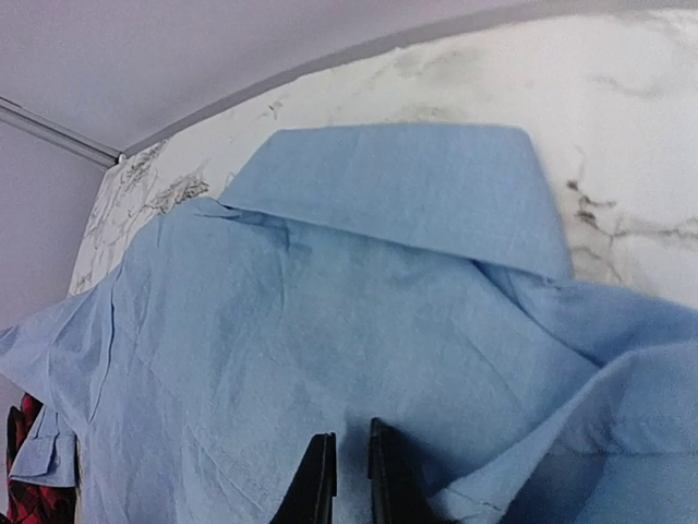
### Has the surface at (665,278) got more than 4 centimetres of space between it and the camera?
Yes

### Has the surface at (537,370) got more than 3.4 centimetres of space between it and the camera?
Yes

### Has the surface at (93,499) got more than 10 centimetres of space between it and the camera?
Yes

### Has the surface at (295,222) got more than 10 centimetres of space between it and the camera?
Yes

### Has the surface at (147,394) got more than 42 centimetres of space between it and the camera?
No

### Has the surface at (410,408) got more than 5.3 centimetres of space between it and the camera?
Yes

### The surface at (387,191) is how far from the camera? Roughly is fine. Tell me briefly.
Estimated at 11 centimetres.

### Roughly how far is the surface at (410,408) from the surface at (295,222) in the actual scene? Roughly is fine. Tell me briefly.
About 8 centimetres.

